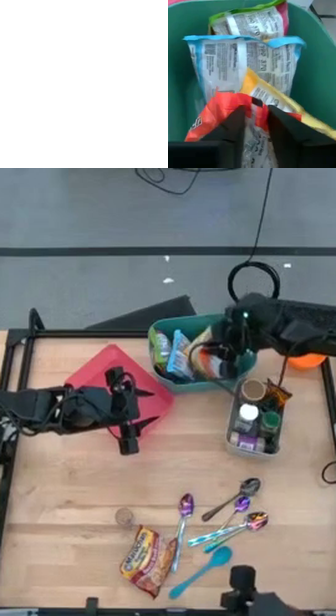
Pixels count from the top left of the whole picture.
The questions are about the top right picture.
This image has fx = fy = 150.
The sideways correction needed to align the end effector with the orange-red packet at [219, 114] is 25 mm left.
